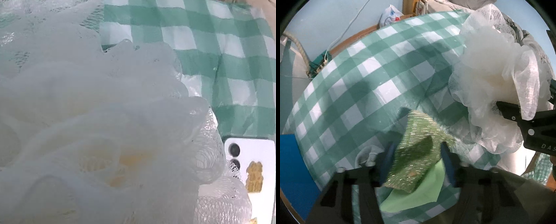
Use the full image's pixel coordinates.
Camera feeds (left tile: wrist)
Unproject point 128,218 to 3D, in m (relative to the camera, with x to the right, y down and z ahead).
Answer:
(-0.002, 0.033, 0.059)

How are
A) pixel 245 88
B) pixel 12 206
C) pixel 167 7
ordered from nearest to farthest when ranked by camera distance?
pixel 12 206, pixel 245 88, pixel 167 7

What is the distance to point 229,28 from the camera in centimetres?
22.2

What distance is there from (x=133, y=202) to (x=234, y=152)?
0.151 m

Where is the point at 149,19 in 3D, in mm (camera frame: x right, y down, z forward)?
(18, -104, 214)

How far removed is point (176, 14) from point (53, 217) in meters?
0.234

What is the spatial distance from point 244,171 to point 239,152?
0.74 inches

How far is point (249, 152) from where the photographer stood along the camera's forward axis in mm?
179

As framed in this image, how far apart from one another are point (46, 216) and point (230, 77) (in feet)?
0.688

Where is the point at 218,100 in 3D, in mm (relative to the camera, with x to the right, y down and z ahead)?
(83, -13, 195)

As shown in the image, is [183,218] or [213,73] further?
[213,73]

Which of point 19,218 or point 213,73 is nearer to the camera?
point 19,218

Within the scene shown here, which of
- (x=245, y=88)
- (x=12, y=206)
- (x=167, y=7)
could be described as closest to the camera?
(x=12, y=206)

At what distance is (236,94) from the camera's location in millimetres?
198

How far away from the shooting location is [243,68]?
20.7 cm

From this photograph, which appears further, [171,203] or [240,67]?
[240,67]

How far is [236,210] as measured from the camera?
0.230 ft

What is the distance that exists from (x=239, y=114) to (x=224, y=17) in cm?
12.6

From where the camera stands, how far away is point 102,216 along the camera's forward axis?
0.187ft

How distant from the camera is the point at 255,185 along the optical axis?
171mm

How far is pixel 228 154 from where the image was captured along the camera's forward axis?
0.576 ft

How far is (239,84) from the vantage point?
0.660 ft

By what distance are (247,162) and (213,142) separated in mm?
127
